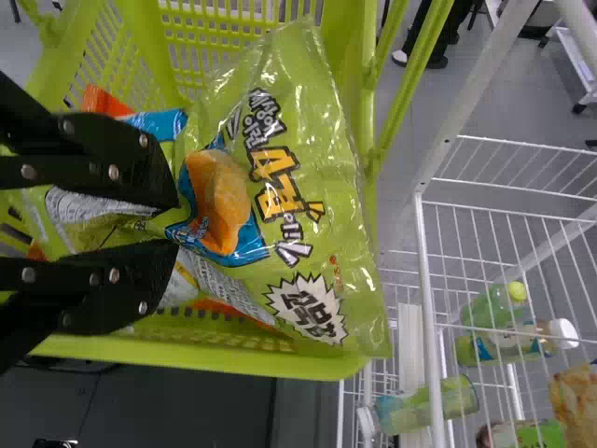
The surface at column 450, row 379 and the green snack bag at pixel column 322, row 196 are five hundred thirty-three millimetres apart.
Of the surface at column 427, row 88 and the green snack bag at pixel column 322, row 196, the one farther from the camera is the surface at column 427, row 88.
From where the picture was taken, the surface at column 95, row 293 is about one hundred seventeen millimetres away.
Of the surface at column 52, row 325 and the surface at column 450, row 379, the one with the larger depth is the surface at column 450, row 379.
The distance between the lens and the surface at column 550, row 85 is one thousand seven hundred forty-nine millimetres.
